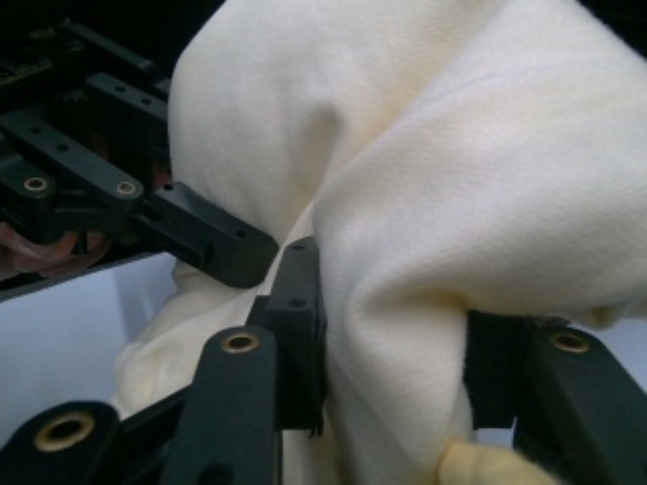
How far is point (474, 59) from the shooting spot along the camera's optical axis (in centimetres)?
8.0

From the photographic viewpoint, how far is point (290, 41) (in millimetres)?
104

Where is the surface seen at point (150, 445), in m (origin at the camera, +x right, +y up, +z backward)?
(-0.024, -0.029, -0.063)

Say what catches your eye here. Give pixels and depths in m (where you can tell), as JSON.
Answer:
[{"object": "fabric", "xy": [480, 203], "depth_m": 0.062}, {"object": "ribbed hem", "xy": [480, 465]}]

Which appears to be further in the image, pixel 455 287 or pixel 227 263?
pixel 227 263

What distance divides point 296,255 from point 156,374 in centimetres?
5.4

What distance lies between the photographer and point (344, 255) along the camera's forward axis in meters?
0.08

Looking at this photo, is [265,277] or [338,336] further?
[265,277]

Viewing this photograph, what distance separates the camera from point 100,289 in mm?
412

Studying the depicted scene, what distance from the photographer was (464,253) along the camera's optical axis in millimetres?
61

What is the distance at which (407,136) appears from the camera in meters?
0.08

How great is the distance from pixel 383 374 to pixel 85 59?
0.563 feet

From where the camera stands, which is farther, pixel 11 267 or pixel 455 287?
pixel 11 267

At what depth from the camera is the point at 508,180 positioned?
6.2 cm

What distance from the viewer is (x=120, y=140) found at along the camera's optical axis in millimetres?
174

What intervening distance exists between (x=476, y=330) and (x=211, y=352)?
45mm

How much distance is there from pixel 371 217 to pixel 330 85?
0.04 metres

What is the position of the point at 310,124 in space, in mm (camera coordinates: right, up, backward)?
(-3, 26, -97)
